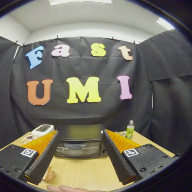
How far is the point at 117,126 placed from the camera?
0.90m

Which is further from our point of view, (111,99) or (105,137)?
(111,99)

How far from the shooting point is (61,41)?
0.93m

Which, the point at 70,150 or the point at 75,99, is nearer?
the point at 70,150

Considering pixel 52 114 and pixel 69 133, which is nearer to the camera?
pixel 69 133

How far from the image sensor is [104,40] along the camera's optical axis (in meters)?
1.08

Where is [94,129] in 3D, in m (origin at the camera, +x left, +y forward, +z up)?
(0.006, 0.487, -0.237)

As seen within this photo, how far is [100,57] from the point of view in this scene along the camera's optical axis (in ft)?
3.28

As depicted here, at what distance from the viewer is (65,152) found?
13.73 inches

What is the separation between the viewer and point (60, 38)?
93.0cm

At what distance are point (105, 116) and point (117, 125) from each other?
20.7cm

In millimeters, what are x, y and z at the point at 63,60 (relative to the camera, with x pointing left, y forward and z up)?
(367, 887, 488)

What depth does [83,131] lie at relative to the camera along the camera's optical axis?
0.47 meters

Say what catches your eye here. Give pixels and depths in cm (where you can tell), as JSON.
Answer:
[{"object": "white toaster", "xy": [43, 130], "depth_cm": 47.3}, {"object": "light wooden table", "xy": [82, 171]}, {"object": "black toaster oven", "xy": [79, 141], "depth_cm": 35.0}, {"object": "small tray", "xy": [27, 139], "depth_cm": 44.4}, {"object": "green-labelled bottle", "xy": [129, 129], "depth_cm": 56.0}]

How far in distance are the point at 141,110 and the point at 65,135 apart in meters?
0.95

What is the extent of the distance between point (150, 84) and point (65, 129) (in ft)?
4.02

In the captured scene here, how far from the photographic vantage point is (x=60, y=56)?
35.17 inches

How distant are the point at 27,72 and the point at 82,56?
0.74m
